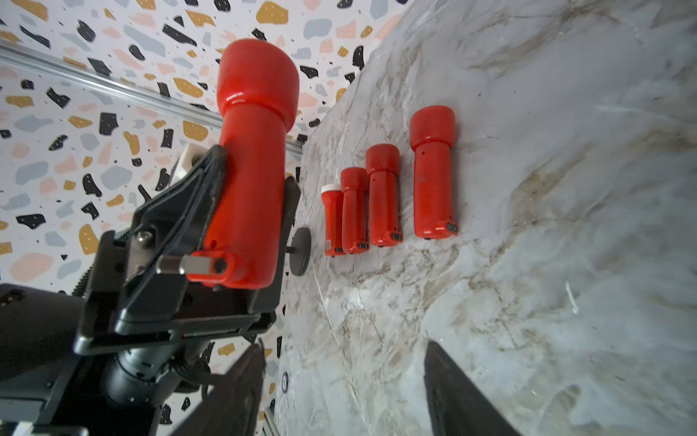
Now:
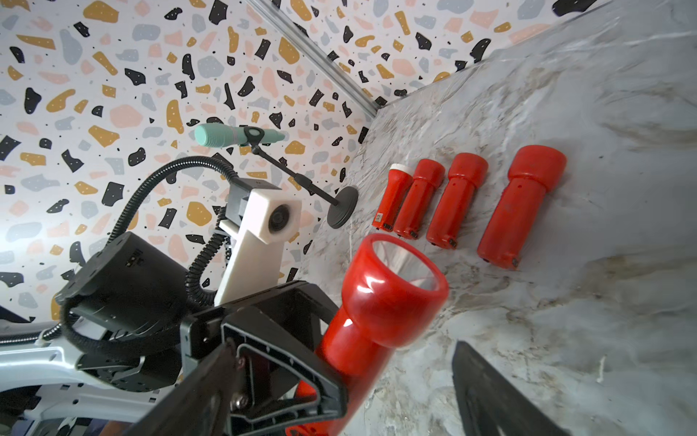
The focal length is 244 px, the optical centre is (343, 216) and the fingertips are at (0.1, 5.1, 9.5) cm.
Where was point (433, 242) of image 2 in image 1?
[380, 244]
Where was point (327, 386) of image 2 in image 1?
out of view
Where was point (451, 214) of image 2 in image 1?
[383, 209]
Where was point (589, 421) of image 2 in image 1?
[588, 364]
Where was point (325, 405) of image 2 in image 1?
out of view
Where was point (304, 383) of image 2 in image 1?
out of view
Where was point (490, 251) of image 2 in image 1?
[426, 227]
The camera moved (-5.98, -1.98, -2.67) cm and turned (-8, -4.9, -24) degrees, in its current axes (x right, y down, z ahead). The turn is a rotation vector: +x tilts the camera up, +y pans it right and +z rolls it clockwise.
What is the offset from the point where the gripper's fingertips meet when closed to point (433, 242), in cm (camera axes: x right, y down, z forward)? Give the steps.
In image 1: (380, 244)
Lens distortion: small
Corrected for the turn = (380, 244) rotated by (8, 4.9, 24) degrees = (393, 228)
Shift in x = 393 - 433 = -40 px
Pixels from centre = 393 - 343 = 50 px
Depth = (focal length × move right - pixels from centre × move ahead) / shift = (244 × (-5.98) - 50 × (-2.67)) / (-40) = (-1459.12 - (-133.5)) / (-40) = -1325.62 / (-40) = 33.1 cm
Right of the camera ≈ 12.3 cm
Down from the camera ≈ 3.3 cm
Offset = (right, down, depth) - fingertips = (12.3, 3.3, 33.1) - (0.1, 5.1, 9.5) = (12.2, -1.8, 23.6) cm
Would closing now pinch that exact spot? no
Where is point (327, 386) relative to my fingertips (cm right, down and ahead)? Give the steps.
In image 1: out of view, so can't triangulate
Depth ≈ 11.7 cm
Right of the camera ≈ -0.8 cm
Down from the camera ≈ 7.6 cm
Offset = (right, down, depth) - fingertips = (-0.8, 7.6, 11.7) - (0.1, 5.1, 9.5) = (-0.9, 2.5, 2.2) cm
Would closing now pinch that exact spot? no
